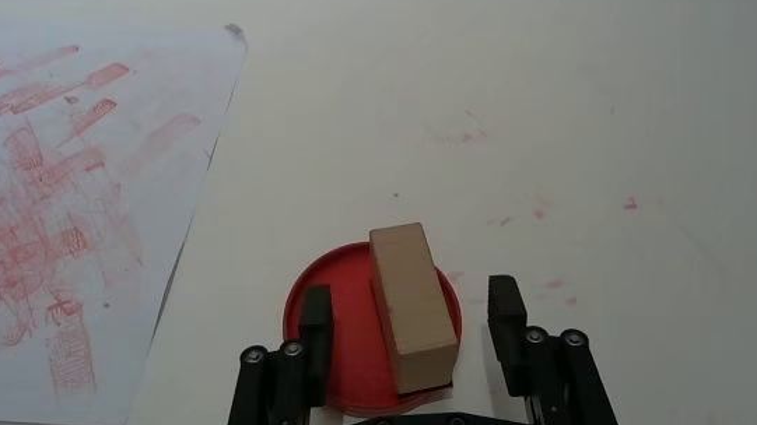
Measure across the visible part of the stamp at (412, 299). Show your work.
Actual span: about 5.1 cm
Edges: (397, 227), (432, 388)
Apparent span = sqrt((432 - 397)^2 + (388 - 227)^2) = 165 px
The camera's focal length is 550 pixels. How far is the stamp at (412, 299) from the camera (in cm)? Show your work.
Depth = focal length * actual span / apparent span = 550 * 5.1 / 165 = 17.0 cm
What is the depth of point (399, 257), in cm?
17.6
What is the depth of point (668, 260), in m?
0.226
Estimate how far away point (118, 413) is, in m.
0.182
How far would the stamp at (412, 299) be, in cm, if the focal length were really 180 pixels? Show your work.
Depth = focal length * actual span / apparent span = 180 * 5.1 / 165 = 5.6 cm
